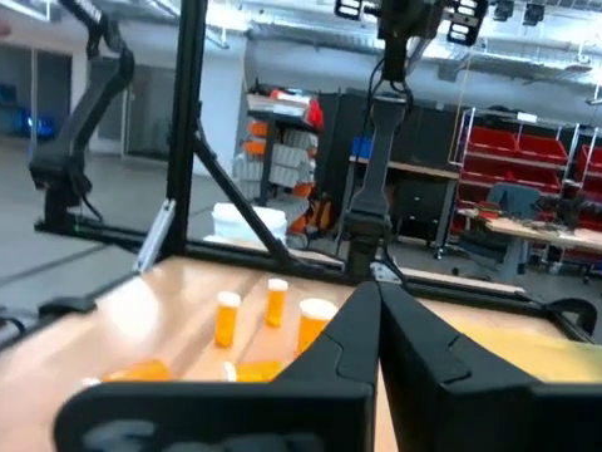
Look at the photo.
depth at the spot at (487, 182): 175.0 inches
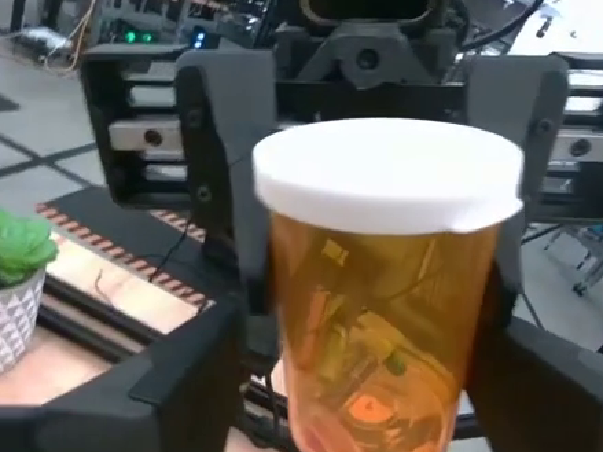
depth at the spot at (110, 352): 22.5 inches
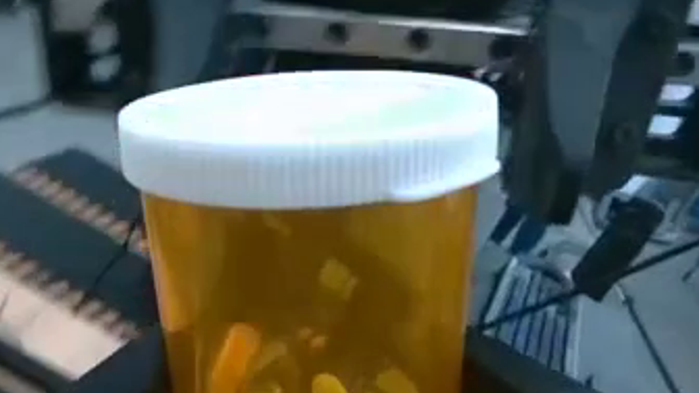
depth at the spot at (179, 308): 3.2 inches
